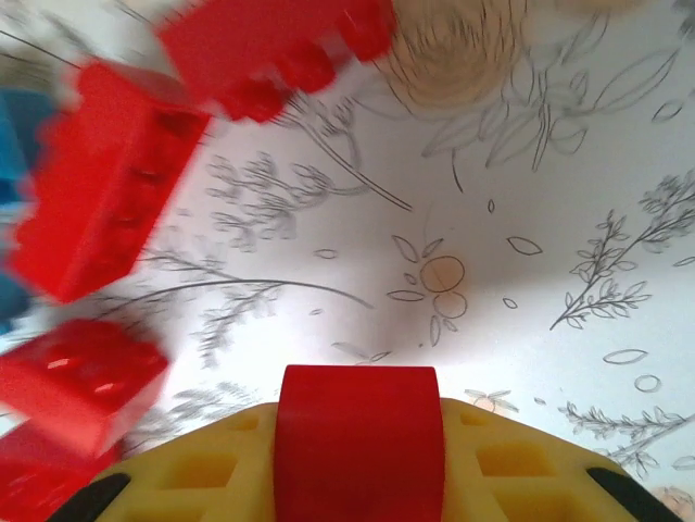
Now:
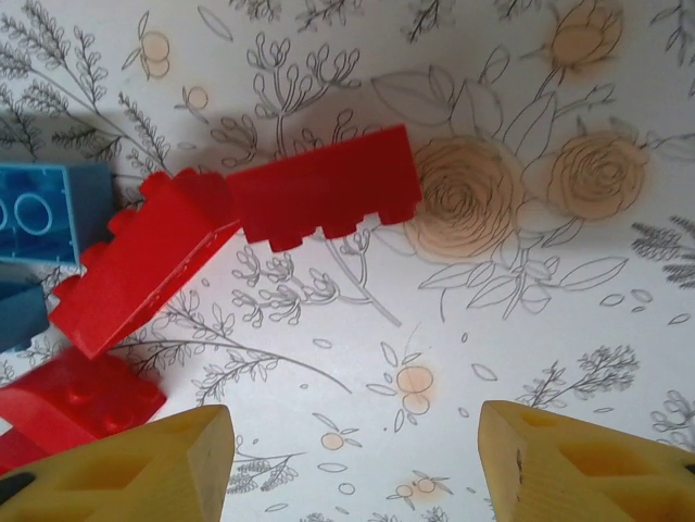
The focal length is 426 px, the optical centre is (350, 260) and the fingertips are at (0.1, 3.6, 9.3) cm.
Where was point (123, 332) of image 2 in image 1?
[97, 272]
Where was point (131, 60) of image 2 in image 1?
out of view
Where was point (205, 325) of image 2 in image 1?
[192, 264]
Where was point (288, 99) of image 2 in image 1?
out of view
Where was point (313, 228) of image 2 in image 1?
[266, 66]
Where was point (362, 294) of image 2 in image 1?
[358, 180]
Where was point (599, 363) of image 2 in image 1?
[668, 200]
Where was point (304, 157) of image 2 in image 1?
out of view
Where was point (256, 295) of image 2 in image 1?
[240, 212]
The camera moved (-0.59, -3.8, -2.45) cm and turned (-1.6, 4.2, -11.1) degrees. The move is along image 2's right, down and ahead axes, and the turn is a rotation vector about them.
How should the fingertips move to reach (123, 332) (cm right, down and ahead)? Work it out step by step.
Match in image 1: (97, 272)
Lens distortion: small
Corrected for the turn = (97, 272) rotated by (1.6, -4.2, 11.1) degrees = (56, 206)
Parallax in y = 206 − 332 = -126 px
Pixels from centre = 206 − 260 = -54 px
Depth = (focal length × move down − pixels from centre × move ahead) ÷ parallax = (426 × (-3.8) − (-54) × (-2.45)) ÷ (-126) = (-1618.8 − 132.3) ÷ (-126) = -1751.1 ÷ (-126) = 13.9 cm
Right of the camera = (x − centre x) × depth ÷ focal length = (123 − 350) × 13.9 ÷ 426 = -7.4 cm
Down from the camera = (y − centre y) × depth ÷ focal length = (332 − 260) × 13.9 ÷ 426 = 2.3 cm
Offset = (right, down, depth) − fingertips = (-7.4, 2.3, 13.9) − (0.1, 3.6, 9.3) = (-7.5, -1.3, 4.6) cm
Between the fingers? no
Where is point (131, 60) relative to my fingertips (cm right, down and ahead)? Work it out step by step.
Match in image 1: out of view, so can't triangulate
Depth ≈ 13.7 cm
Right of the camera = (x − centre x) × depth ÷ focal length = (131 − 350) × 13.7 ÷ 426 = -7.0 cm
Down from the camera = (y − centre y) × depth ÷ focal length = (60 − 260) × 13.7 ÷ 426 = -6.4 cm
Offset = (right, down, depth) − fingertips = (-7.0, -6.4, 13.7) − (0.1, 3.6, 9.3) = (-7.1, -10.0, 4.4) cm
Between the fingers? no
